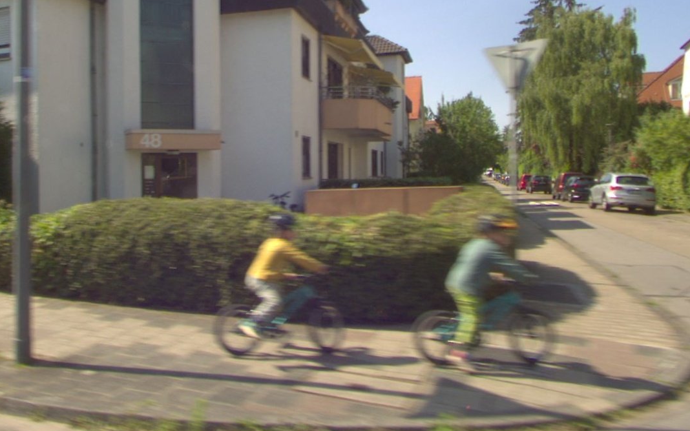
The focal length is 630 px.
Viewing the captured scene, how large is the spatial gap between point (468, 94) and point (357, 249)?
1641 inches

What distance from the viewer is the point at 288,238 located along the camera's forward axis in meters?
5.15

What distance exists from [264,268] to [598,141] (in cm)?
4779

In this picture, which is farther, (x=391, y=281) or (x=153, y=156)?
(x=153, y=156)

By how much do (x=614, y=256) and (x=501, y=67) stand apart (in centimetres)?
566

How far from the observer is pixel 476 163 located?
107 feet

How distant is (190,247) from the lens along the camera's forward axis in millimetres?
6407

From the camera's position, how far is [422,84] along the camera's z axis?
6106cm

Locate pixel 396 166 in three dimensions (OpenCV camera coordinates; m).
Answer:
(2.75, -2.62, 35.70)

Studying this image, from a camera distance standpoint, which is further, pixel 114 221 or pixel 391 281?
pixel 114 221

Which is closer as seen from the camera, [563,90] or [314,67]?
[314,67]

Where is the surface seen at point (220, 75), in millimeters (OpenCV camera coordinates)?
(-3433, -3705, 17017)

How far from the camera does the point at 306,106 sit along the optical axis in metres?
18.5

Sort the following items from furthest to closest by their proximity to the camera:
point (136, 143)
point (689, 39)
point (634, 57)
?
point (634, 57)
point (689, 39)
point (136, 143)

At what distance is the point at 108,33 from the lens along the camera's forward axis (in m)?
15.2

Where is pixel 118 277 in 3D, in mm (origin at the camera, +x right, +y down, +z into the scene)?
(-2444, 648, 6639)

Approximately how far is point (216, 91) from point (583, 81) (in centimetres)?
3702

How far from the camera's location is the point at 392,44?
1401 inches

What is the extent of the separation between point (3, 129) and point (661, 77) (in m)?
64.8

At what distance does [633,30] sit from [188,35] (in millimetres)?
43154

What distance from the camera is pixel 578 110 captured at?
4677cm

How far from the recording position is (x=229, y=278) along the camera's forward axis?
6271 millimetres

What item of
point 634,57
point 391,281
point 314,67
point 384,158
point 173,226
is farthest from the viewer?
point 634,57
